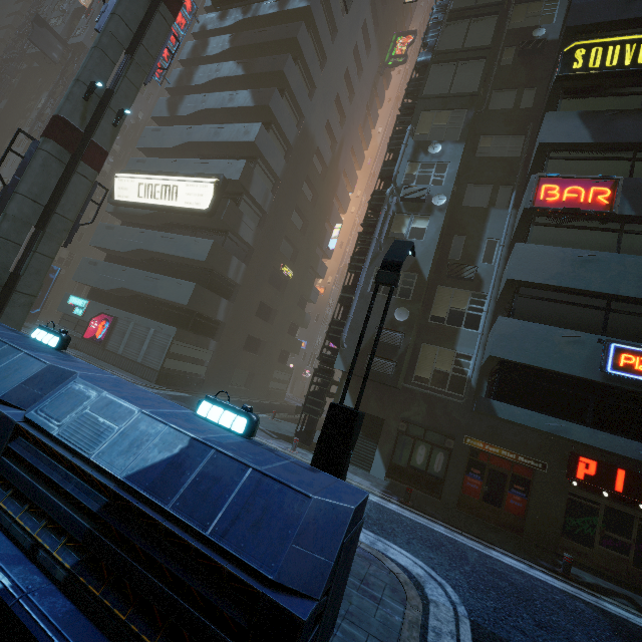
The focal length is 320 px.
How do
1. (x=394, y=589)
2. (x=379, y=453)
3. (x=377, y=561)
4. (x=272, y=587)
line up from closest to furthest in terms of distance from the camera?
(x=272, y=587), (x=394, y=589), (x=377, y=561), (x=379, y=453)

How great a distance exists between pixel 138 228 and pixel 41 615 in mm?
24406

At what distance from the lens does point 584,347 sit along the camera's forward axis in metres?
10.6

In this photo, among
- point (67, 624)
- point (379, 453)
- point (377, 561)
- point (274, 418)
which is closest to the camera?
point (67, 624)

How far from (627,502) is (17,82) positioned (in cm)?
7050

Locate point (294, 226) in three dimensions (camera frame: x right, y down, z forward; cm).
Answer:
(-237, -844, 2859)

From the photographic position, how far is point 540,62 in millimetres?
17234

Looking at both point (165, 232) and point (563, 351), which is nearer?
point (563, 351)

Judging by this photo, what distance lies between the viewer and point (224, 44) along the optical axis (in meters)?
26.2

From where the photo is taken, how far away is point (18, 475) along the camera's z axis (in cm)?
495

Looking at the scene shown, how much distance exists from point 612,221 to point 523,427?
325 inches

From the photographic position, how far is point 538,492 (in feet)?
40.4

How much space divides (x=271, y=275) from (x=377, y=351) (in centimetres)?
1628

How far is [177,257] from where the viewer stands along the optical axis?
21703mm

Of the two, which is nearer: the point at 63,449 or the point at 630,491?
the point at 63,449

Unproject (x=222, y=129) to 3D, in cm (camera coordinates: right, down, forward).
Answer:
(-717, -1387, 2330)

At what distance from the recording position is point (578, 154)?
12.7m

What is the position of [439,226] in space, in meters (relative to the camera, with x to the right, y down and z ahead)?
(5.57, -4.44, 15.04)

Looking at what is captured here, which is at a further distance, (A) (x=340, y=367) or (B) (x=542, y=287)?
(A) (x=340, y=367)

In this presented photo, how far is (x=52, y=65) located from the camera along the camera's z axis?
40688 mm

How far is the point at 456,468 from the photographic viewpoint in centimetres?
1342

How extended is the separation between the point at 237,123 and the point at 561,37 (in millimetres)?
19011

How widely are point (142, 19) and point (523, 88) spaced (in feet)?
63.3
